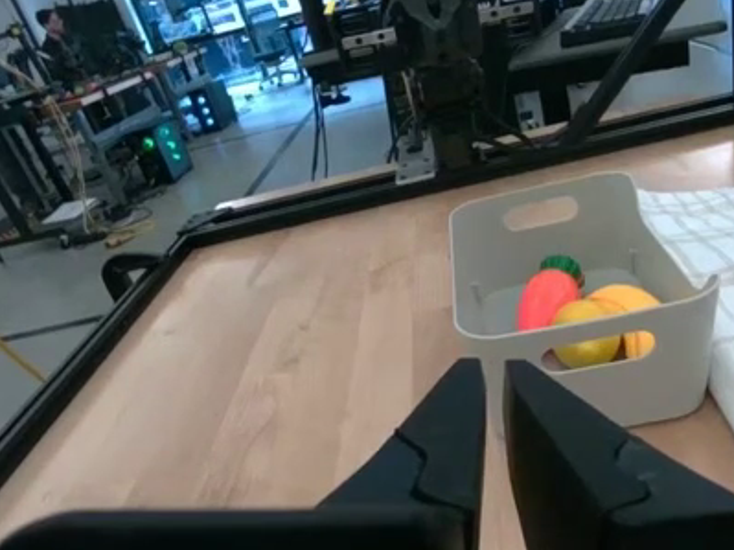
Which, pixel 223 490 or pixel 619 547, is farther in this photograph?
pixel 223 490

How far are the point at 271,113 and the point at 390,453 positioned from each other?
18.161 feet

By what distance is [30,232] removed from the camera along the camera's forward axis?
4252 mm

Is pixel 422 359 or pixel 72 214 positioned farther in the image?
pixel 72 214

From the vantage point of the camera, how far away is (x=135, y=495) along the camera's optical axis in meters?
0.40

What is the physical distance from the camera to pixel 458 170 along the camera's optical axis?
719mm

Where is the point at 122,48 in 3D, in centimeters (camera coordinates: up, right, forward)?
(164.4, -175.4, 459.6)

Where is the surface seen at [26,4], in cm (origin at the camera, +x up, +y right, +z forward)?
(187.4, -233.2, 446.7)

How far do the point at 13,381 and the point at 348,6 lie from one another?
2.63 m

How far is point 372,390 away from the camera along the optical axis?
415 millimetres

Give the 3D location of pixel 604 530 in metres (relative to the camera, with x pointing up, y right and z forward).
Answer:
(-0.026, 0.024, 0.056)

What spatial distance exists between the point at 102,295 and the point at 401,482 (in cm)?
343.6

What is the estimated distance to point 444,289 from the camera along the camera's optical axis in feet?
1.68

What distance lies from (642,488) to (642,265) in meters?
0.38

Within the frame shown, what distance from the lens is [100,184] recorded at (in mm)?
4561

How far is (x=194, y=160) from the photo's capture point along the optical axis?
5017mm

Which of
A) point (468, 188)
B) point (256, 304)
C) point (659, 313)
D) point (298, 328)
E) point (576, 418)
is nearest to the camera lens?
point (576, 418)

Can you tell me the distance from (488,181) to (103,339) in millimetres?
444

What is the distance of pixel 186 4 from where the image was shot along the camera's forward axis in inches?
190.85

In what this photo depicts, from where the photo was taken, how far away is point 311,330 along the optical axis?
0.52m

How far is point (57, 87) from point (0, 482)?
13.642ft

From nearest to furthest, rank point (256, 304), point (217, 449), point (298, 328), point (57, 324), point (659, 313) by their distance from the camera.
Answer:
point (659, 313) < point (217, 449) < point (298, 328) < point (256, 304) < point (57, 324)

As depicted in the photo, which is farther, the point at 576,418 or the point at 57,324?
the point at 57,324
